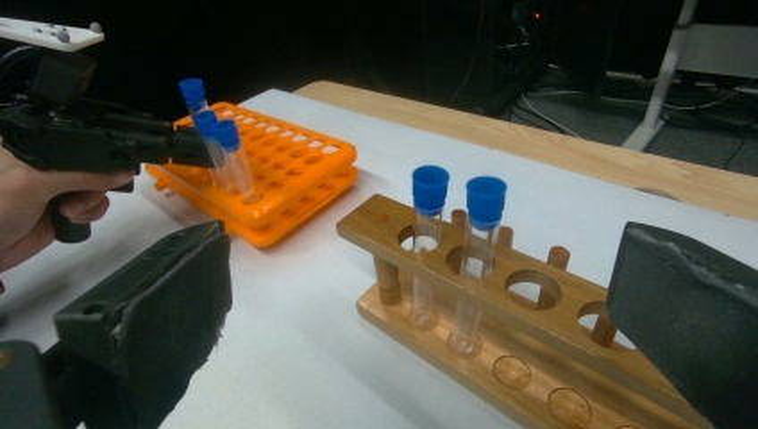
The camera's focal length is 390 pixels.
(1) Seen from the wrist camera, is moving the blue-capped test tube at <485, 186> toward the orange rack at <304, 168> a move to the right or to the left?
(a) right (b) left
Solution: b
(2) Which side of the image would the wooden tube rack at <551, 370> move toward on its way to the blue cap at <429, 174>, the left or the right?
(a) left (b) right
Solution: a
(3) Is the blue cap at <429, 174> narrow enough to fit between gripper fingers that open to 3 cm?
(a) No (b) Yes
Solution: b
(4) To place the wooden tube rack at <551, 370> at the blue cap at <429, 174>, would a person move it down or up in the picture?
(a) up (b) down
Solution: a
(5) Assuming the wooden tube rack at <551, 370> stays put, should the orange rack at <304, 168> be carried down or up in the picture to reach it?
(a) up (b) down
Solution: b
